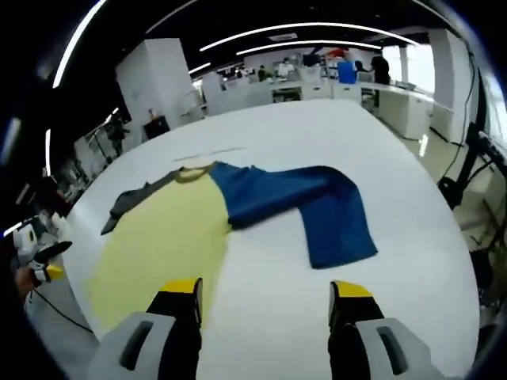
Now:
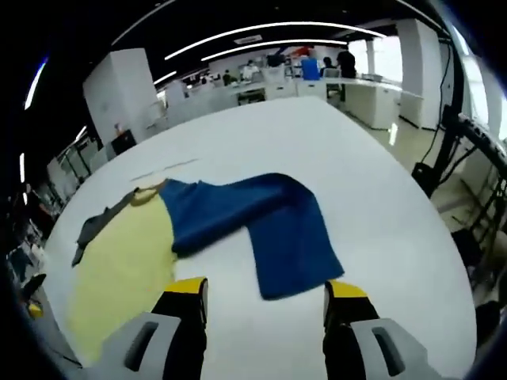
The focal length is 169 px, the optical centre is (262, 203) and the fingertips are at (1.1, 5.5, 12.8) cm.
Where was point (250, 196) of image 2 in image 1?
[301, 183]
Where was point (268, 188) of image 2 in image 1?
[318, 177]
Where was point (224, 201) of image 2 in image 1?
[277, 185]
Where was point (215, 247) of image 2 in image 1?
[268, 223]
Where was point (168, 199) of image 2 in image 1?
[219, 179]
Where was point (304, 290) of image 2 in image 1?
[347, 263]
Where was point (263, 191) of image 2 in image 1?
[313, 180]
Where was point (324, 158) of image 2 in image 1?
[362, 159]
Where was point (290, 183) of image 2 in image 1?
[337, 175]
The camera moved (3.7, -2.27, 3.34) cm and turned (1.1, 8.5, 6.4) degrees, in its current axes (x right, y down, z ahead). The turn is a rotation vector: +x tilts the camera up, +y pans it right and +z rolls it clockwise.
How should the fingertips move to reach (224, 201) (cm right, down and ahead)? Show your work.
Match in image 1: (277, 185)
Lens distortion: small
Without the rotation = (277, 185) rotated by (-1.1, -8.5, -6.4) degrees = (250, 188)
Shift in x = 250 - 224 = 26 px
Pixels from centre = 250 - 262 = -12 px
Depth = (focal length · move right - pixels from centre · move ahead) / shift = (169 · 3.7 - (-12) · 3.34) / 26 = (625.3 - (-40.08)) / 26 = 665.38 / 26 = 25.6 cm
Right of the camera = (x - centre x) · depth / focal length = (224 - 262) · 25.6 / 169 = -5.8 cm
Down from the camera = (y - centre y) · depth / focal length = (201 - 203) · 25.6 / 169 = -0.3 cm
From the fingertips = (right, down, depth) - fingertips = (-5.8, -0.3, 25.6) - (1.1, 5.5, 12.8) = (-6.9, -5.8, 12.8) cm
Is that point where the fingertips would close? no
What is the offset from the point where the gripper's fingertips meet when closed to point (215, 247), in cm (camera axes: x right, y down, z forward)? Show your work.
Match in image 1: (268, 223)
Lens distortion: too large to triangulate
Depth by eye ≈ 20.3 cm
Right of the camera ≈ -5.9 cm
Down from the camera ≈ 5.6 cm
From the fingertips = (right, down, depth) - fingertips = (-5.9, 5.6, 20.3) - (1.1, 5.5, 12.8) = (-7.0, 0.1, 7.5) cm
Is that point where the fingertips would close? no
